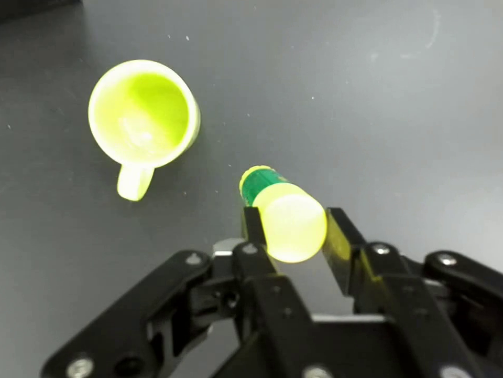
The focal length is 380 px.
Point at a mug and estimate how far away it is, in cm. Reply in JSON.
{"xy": [143, 106], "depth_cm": 39.8}
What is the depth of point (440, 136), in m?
0.412
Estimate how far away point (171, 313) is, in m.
0.101
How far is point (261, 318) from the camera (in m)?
0.089
